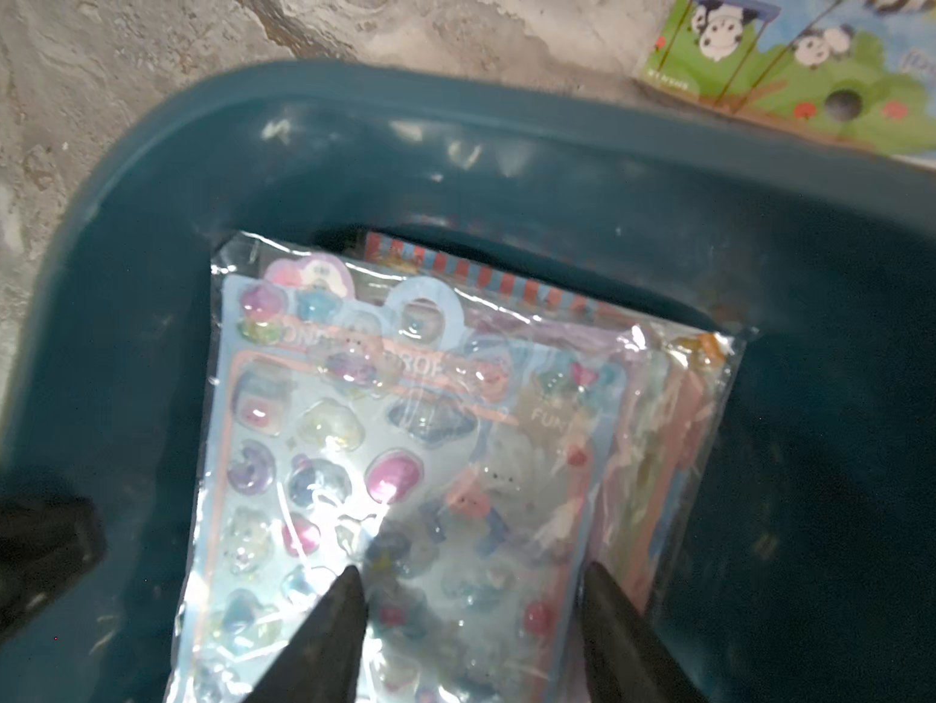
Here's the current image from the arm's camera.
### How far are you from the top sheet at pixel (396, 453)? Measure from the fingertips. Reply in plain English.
From the fingertips, the distance to the top sheet comes to 3.7 cm.

